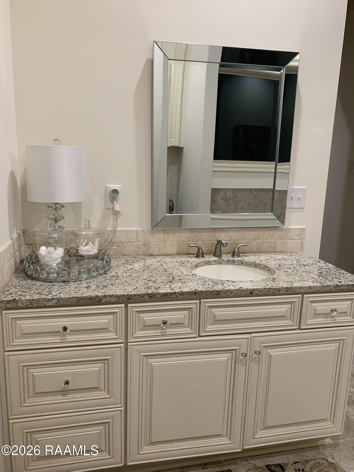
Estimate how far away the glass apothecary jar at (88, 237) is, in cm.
172.8
